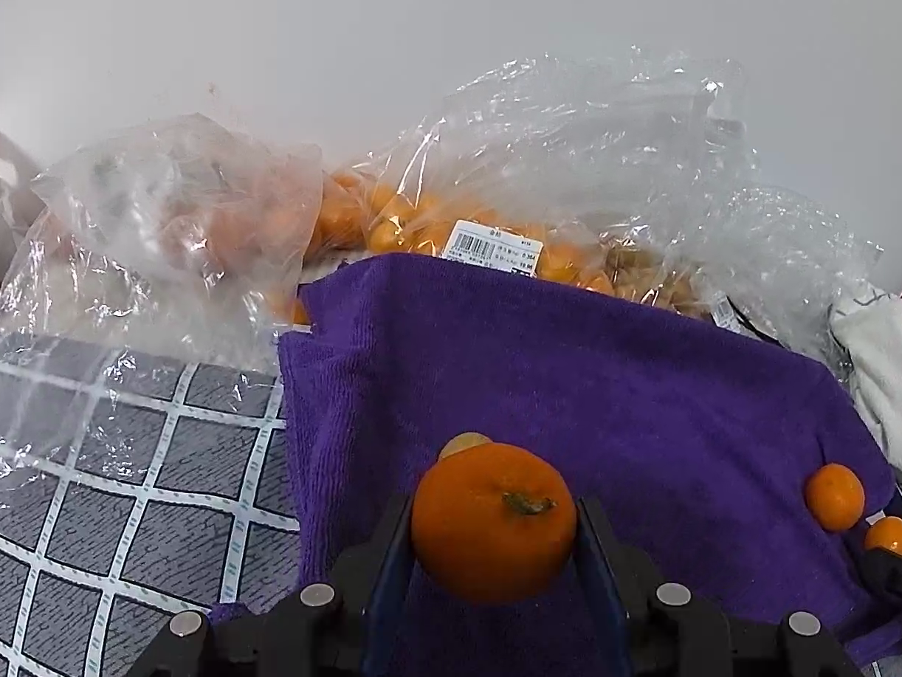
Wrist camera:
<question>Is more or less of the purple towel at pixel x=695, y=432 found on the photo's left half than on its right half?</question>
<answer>less</answer>
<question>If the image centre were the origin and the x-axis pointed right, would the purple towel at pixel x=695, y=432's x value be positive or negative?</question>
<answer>positive</answer>
